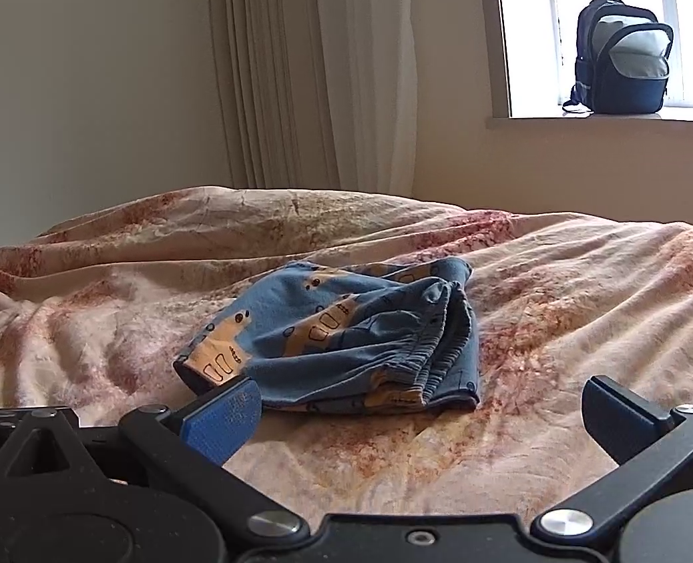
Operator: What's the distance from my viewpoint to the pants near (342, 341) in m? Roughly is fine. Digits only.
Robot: 0.4
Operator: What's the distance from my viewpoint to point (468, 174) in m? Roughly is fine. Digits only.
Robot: 1.8
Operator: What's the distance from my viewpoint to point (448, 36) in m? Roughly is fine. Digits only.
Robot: 1.7
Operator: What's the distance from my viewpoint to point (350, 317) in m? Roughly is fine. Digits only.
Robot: 0.4
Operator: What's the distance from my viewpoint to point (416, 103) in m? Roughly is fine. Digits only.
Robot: 1.8
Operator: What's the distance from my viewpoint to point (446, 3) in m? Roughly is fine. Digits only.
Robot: 1.6
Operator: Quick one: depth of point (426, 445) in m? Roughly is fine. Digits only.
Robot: 0.3
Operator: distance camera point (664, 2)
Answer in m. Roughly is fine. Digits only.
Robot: 1.7
